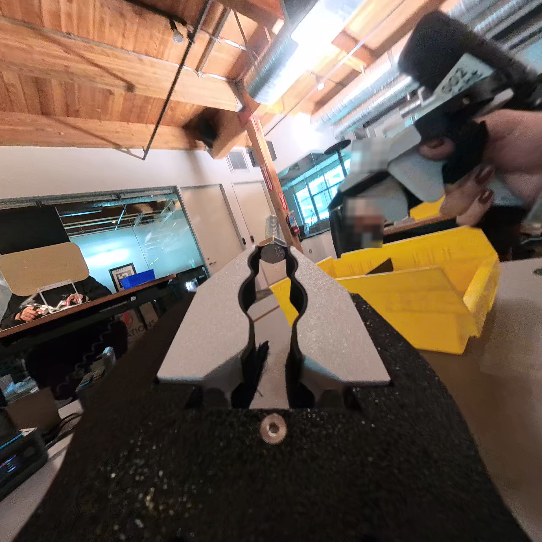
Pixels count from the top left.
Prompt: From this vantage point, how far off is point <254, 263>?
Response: The camera is 0.13 m from point <254, 263>.

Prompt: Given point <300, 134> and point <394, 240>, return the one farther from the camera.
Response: Point <300, 134> is further away.

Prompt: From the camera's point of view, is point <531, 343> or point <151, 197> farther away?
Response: Point <151, 197> is more distant.

